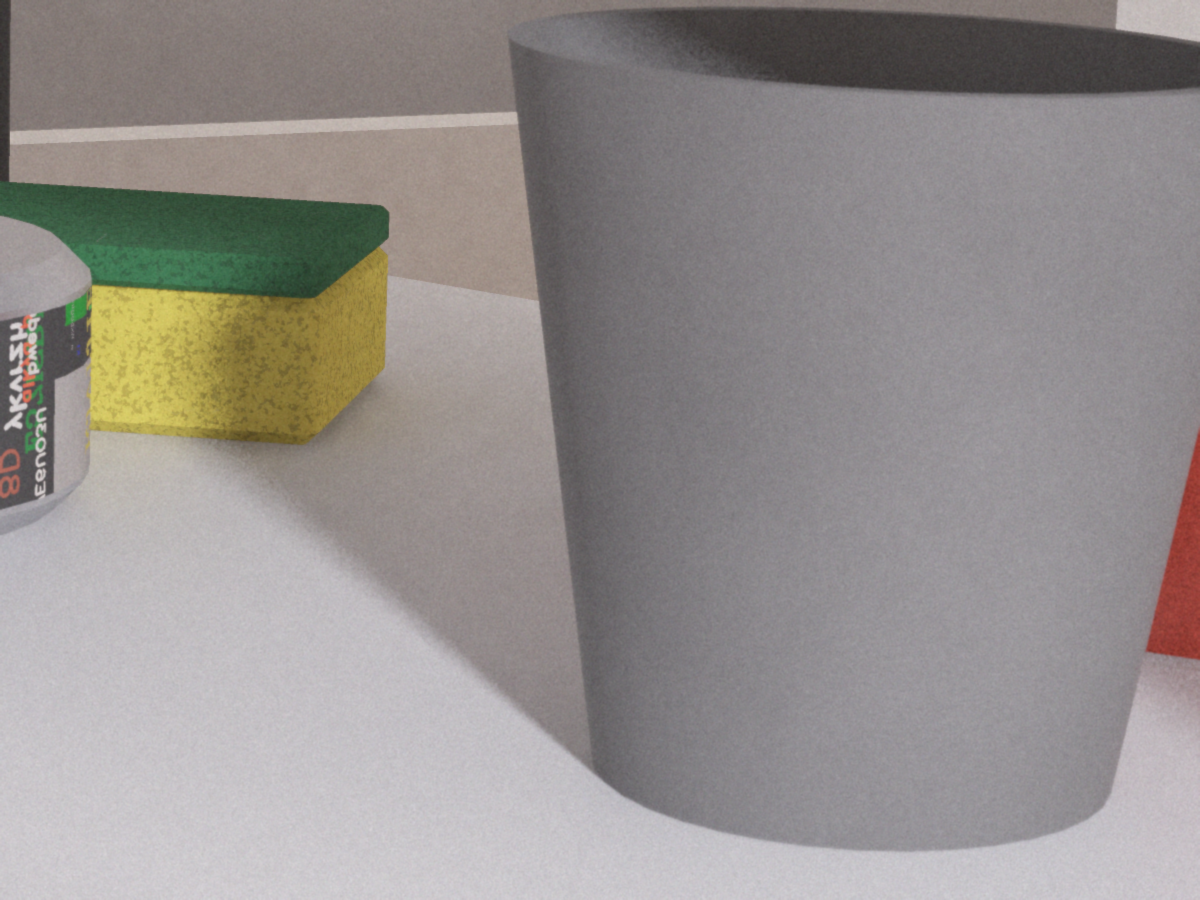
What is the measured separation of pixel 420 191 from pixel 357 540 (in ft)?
1.328

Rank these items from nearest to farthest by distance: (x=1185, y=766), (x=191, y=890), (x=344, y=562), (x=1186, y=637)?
(x=191, y=890)
(x=1185, y=766)
(x=1186, y=637)
(x=344, y=562)

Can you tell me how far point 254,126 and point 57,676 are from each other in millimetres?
466

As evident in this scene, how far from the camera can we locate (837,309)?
14.13 inches

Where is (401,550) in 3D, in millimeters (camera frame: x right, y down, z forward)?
(-26, 13, 493)

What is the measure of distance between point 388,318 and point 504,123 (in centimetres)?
25.7

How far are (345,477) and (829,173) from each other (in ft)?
0.628

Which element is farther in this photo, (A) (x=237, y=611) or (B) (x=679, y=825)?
(A) (x=237, y=611)

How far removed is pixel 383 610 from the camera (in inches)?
18.24

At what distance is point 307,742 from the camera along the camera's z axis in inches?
16.05

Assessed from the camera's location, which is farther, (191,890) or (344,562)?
(344,562)

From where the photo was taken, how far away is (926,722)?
0.374 metres

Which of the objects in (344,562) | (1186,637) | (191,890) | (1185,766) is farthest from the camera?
(344,562)

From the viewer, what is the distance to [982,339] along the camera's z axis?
0.360m

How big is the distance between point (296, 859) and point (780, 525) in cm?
5.8

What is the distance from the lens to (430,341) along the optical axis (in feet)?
2.090

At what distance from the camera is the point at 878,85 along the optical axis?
1.400ft

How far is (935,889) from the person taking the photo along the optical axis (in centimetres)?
36.8

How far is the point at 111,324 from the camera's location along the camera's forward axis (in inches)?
21.70

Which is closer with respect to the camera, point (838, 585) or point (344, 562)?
point (838, 585)

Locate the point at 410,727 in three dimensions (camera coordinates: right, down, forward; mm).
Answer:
(-21, 31, 415)

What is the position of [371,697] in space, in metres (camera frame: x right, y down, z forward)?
(-0.026, 0.028, 0.426)
